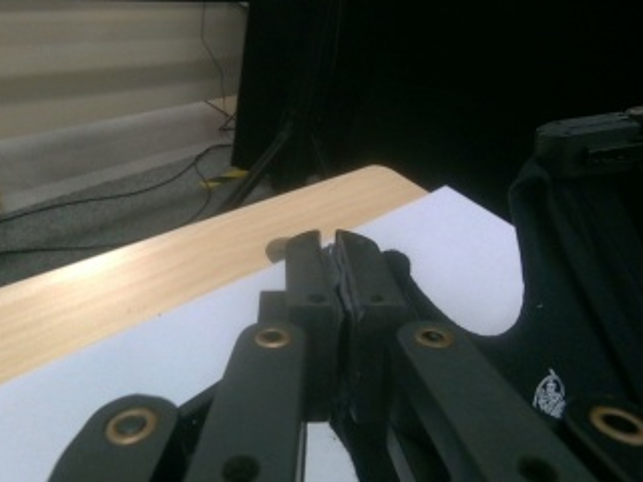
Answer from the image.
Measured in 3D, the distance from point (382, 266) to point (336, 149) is 1.50 m.
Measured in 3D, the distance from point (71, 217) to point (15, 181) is 0.28 m.
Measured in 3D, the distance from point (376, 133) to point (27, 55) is 1.04 m.
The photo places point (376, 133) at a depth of 1.45 m.
